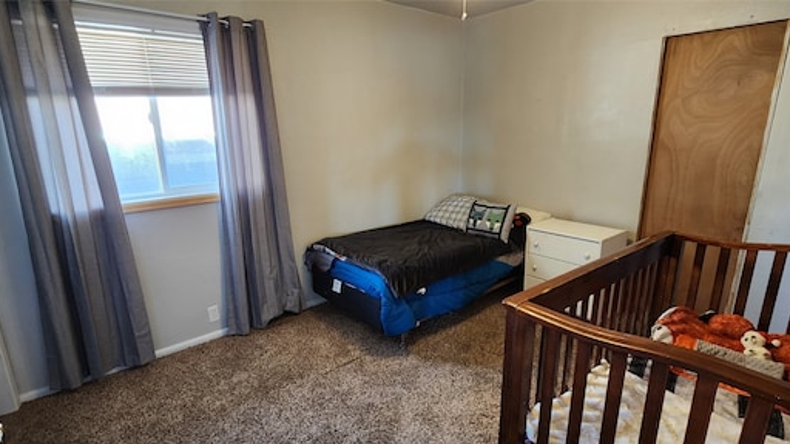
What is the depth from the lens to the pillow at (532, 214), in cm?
323.8
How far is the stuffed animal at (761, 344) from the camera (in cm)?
158.9
